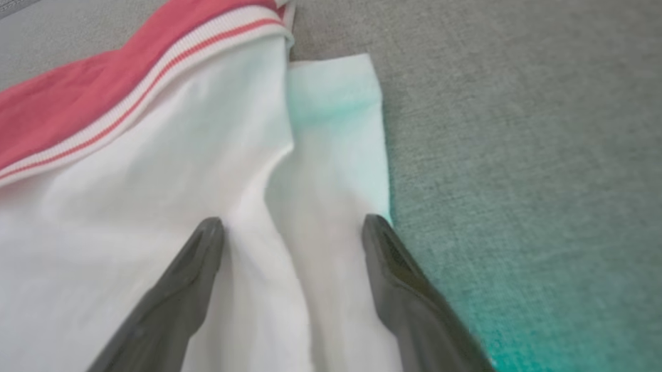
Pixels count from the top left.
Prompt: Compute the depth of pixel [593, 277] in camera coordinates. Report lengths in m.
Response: 0.09

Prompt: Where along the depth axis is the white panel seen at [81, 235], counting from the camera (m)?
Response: 0.10

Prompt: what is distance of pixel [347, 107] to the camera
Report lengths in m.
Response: 0.12

